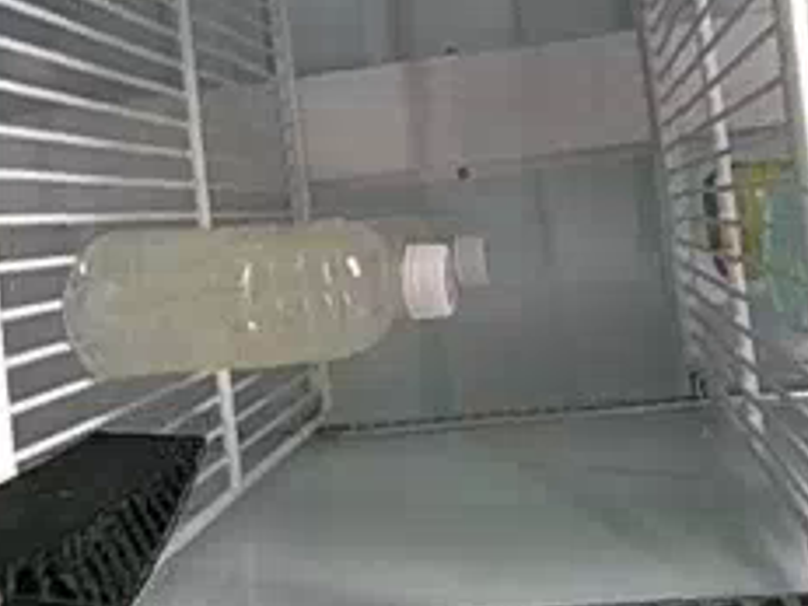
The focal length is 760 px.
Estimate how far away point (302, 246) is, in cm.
30.3
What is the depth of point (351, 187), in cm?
59.1
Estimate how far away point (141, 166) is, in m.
0.59
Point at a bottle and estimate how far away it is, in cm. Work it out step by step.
Position in the image: (232, 299)
Opposite edges: (64, 308), (455, 282)
Size in pixels = sqrt((455 - 64)**2 + (308 - 282)**2) = 392 px
True size ~ 15.9 cm
Depth = focal length * true size / size in pixels = 760 * 15.9 / 392 = 30.8 cm
